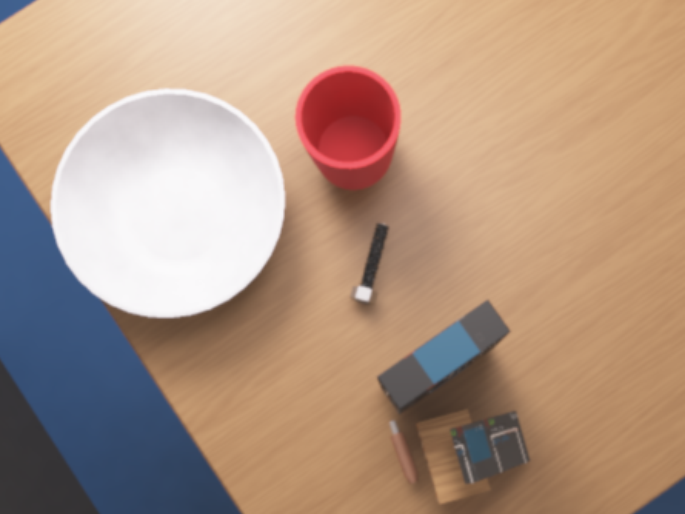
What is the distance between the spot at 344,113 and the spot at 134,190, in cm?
18.6 cm
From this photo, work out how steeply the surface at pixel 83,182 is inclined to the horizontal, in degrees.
50°
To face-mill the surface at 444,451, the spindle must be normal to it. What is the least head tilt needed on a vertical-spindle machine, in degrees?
0°
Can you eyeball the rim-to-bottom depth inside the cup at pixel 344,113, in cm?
8.6 cm
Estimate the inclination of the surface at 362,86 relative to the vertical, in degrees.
4°
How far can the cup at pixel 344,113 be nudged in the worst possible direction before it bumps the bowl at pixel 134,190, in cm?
2.5 cm
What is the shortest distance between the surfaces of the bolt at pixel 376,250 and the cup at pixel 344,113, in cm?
3.3 cm
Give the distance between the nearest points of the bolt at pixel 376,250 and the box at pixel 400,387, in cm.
5.8 cm
